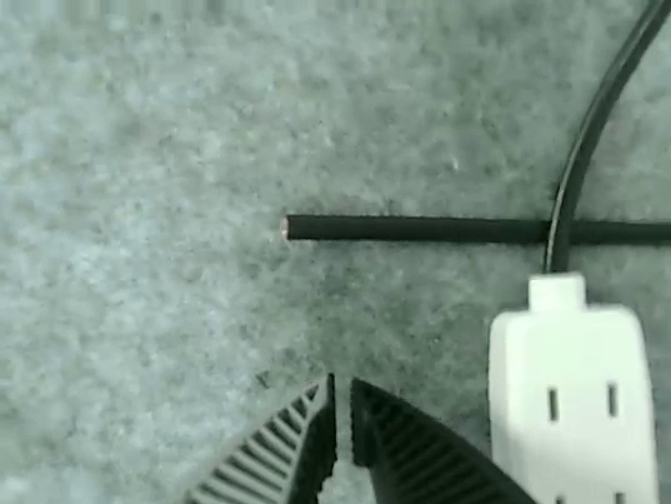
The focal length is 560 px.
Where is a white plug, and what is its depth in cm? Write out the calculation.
Pixel: (570, 390)
Edge pixels: (491, 417), (652, 407)
Apparent size = √((652 - 491)² + (417 - 407)²) = 161 px
Actual size ≈ 3.2 cm
Distance = focal length · actual size / apparent size = 560 · 3.2 / 161 = 11.1 cm
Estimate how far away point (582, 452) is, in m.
0.111
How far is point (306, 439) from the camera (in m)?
0.098
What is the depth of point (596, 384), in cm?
11.1
